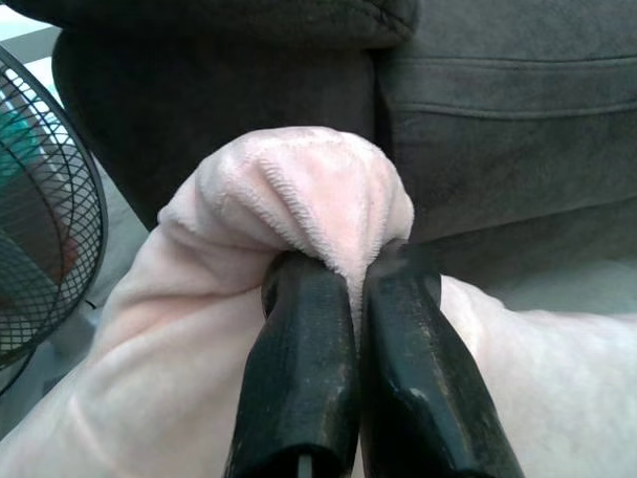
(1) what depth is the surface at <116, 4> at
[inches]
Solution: Maybe 8.6 inches.
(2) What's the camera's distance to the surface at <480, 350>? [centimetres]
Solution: About 13.6 centimetres from the camera.
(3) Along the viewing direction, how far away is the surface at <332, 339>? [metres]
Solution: I'd say 0.064 metres.
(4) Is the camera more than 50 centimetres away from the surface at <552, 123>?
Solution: no
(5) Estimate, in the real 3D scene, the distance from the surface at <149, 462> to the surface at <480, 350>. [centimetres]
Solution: It's about 10.5 centimetres.
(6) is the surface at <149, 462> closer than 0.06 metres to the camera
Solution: no
